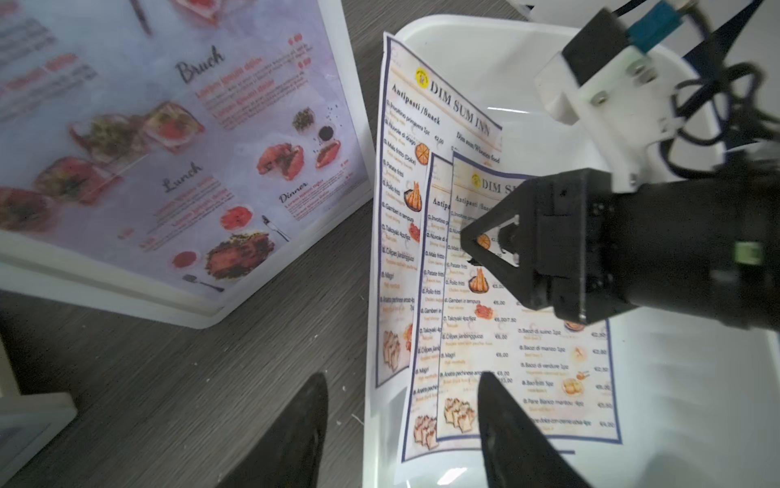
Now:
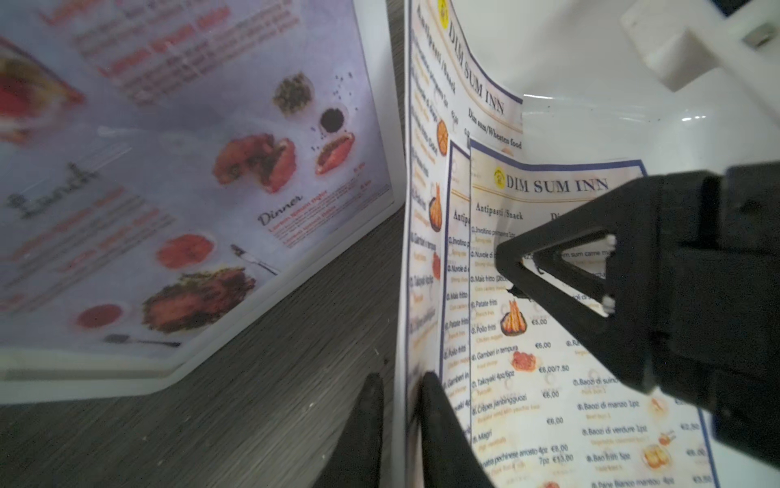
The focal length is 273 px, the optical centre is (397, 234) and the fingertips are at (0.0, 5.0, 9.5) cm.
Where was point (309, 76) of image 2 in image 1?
[312, 109]
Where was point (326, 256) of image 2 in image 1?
[323, 229]
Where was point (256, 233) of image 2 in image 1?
[277, 208]
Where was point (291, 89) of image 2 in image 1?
[302, 117]
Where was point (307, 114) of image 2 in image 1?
[311, 130]
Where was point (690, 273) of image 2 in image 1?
[544, 230]
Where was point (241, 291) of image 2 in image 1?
[265, 252]
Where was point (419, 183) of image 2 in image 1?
[391, 178]
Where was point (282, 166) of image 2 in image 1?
[295, 163]
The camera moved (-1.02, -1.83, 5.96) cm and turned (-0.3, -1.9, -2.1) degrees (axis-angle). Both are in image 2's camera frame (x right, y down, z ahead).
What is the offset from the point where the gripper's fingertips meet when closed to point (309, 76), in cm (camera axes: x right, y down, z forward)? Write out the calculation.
Same point in image 1: (312, 109)
Lens distortion: small
Without the rotation = (312, 109) rotated by (0.3, 1.9, 2.1) degrees = (326, 106)
Disparity in y = 106 - 76 = 30 px
Pixels from centre = 106 - 234 = -128 px
Depth = (focal length * move down - pixels from centre * move ahead) / disparity = (273 * (-1.83) - (-128) * 5.96) / 30 = (-499.59 - (-762.88)) / 30 = 263.29 / 30 = 8.8 cm
Right of the camera ≈ -2.8 cm
Down from the camera ≈ -4.8 cm
From the fingertips = (right, down, depth) - fingertips = (-2.8, -4.8, 8.8) - (0.0, 5.0, 9.5) = (-2.8, -9.8, -0.7) cm
Would the fingertips close on that exact spot? no
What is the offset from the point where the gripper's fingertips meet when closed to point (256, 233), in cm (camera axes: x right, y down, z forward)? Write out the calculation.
Same point in image 1: (277, 208)
Lens distortion: small
Without the rotation = (277, 208) rotated by (0.3, 1.9, 2.1) degrees = (289, 203)
Disparity in x = 289 - 256 = 33 px
Pixels from centre = 289 - 397 = -108 px
Depth = (focal length * move right - pixels from centre * move ahead) / disparity = (273 * (-1.02) - (-108) * 5.96) / 33 = (-278.46 - (-643.68)) / 33 = 365.22 / 33 = 11.1 cm
Right of the camera = (x - centre x) * depth / focal length = (256 - 397) * 11.1 / 273 = -5.7 cm
Down from the camera = (y - centre y) * depth / focal length = (233 - 234) * 11.1 / 273 = 0.0 cm
From the fingertips = (right, down, depth) - fingertips = (-5.7, 0.0, 11.1) - (0.0, 5.0, 9.5) = (-5.7, -5.0, 1.6) cm
Would the fingertips close on that exact spot? no
